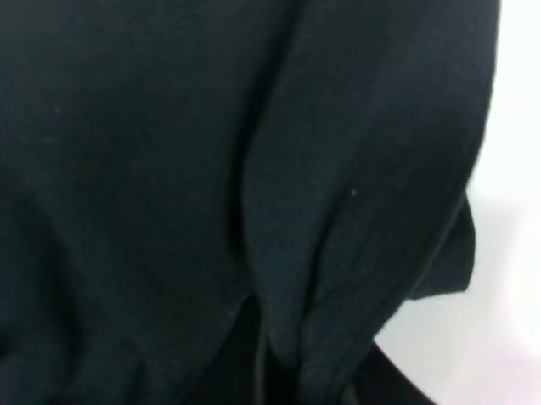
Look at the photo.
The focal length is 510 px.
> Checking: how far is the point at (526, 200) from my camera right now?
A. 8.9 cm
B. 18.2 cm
B. 18.2 cm
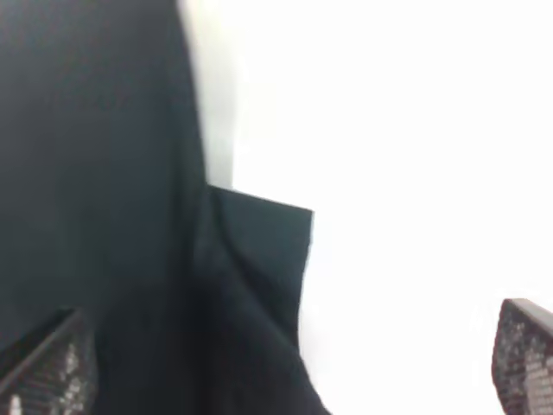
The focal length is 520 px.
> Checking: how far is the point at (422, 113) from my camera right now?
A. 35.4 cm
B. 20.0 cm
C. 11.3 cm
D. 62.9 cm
B. 20.0 cm
